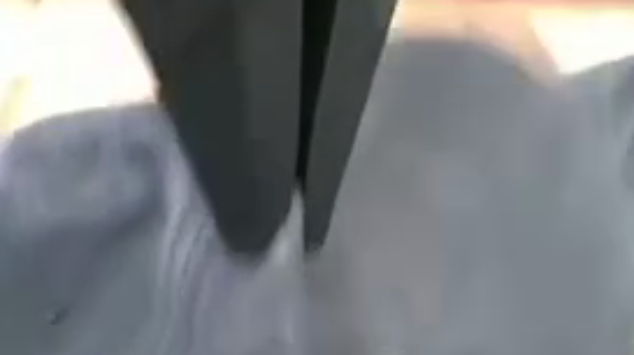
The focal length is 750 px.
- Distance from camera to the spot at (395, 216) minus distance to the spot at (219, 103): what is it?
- 29 mm
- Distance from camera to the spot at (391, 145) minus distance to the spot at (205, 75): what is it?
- 34 mm
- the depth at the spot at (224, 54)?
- 113 mm
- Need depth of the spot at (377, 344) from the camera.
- 128 mm
